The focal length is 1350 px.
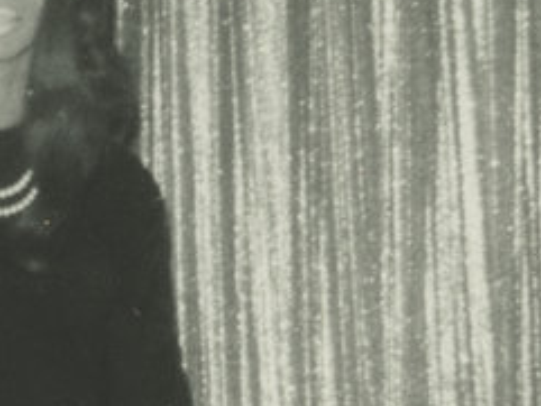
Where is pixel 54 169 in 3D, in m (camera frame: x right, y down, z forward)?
(-0.28, -0.04, 1.72)

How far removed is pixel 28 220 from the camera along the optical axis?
1.64 meters

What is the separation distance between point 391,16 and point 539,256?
479 mm

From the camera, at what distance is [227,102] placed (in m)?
2.48

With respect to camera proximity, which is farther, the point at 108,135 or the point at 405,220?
the point at 405,220

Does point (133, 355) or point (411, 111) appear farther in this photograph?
point (411, 111)

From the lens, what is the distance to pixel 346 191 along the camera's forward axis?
2.38 meters

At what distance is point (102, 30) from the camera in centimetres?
193

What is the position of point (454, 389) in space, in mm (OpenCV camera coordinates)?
(300, 308, 2273)

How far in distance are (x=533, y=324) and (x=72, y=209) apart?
88 cm

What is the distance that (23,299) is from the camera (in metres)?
1.59

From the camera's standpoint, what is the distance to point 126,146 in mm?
1862

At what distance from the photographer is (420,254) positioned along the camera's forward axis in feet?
7.62

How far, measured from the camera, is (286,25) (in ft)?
8.01

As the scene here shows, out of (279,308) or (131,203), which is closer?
(131,203)

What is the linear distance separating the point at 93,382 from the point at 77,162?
0.97 feet

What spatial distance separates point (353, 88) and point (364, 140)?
0.30 ft

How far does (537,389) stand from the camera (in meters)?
2.22

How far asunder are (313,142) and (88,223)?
0.80 m

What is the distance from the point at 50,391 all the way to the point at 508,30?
1088mm

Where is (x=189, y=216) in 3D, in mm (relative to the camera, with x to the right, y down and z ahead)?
(-149, 25, 2489)
